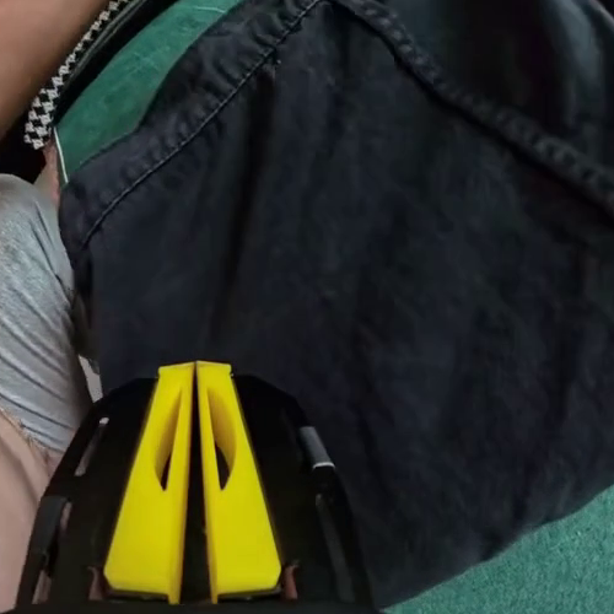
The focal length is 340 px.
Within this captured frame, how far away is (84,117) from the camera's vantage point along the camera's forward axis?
30.85 inches

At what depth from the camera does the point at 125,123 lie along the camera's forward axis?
697 mm

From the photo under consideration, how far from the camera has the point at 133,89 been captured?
0.730 metres

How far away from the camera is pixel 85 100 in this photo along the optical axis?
2.633ft

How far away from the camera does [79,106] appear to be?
805 millimetres

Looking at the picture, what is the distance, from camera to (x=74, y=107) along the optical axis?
815 mm
